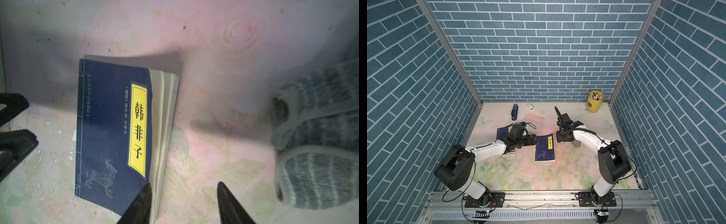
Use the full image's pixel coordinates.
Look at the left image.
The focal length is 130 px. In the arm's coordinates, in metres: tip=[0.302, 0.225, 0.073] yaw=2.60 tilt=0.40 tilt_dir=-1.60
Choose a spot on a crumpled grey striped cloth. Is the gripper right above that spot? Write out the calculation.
Crumpled grey striped cloth: at (318, 174)
Going straight down, the gripper lands at: (190, 152)
Offset right in the picture ≈ 0.120 m
Offset up in the picture ≈ -0.002 m
Picture right, in the arm's axes = (cos(yaw), sin(yaw)) = (cos(2.60), sin(2.60)) = (-0.857, 0.516)
Picture up, in the arm's axes = (-sin(yaw), cos(yaw)) = (-0.516, -0.857)
Move = offset right × picture right + offset up × picture up = 0.120 × (-0.857, 0.516) + (-0.002) × (-0.516, -0.857) = (-0.102, 0.064) m
Goal = tip + move = (0.302, 0.225) + (-0.102, 0.064) = (0.200, 0.289) m
Length of the move = √((-0.102)² + 0.064²) = 0.120 m
Lined up (within 0.02 m)? 0.120 ≥ 0.02, so no
